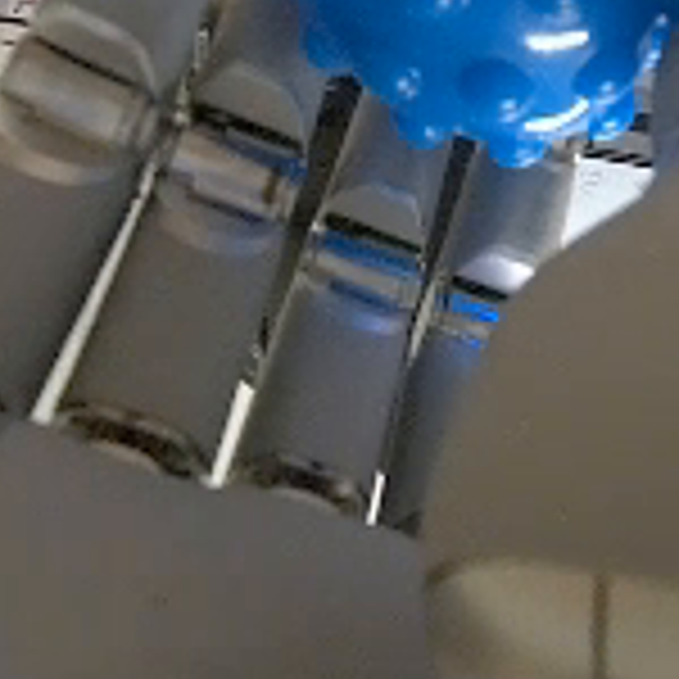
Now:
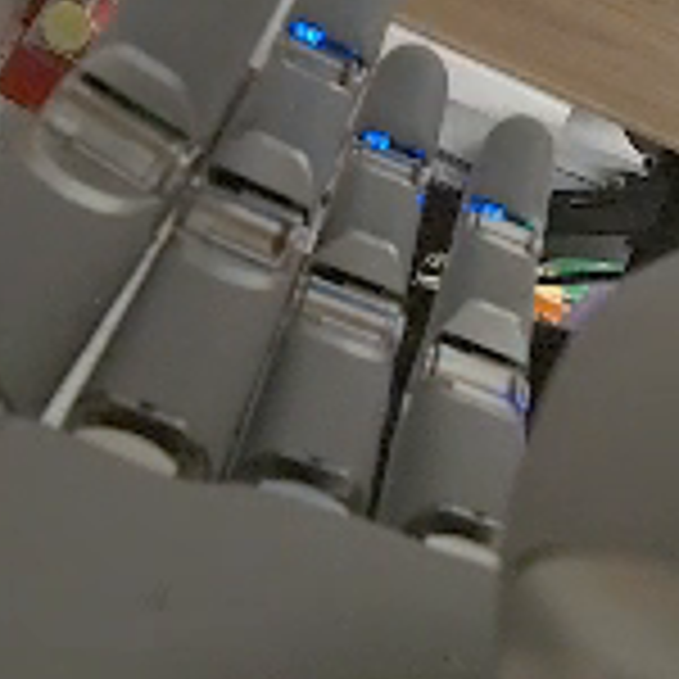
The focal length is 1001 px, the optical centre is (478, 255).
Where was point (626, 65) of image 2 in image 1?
out of view
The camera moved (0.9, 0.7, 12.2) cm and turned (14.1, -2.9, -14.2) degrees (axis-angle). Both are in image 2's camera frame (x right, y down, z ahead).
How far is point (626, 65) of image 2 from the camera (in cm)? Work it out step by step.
Same point in image 1: out of view, so can't triangulate
Estimated depth ~ 41.9 cm
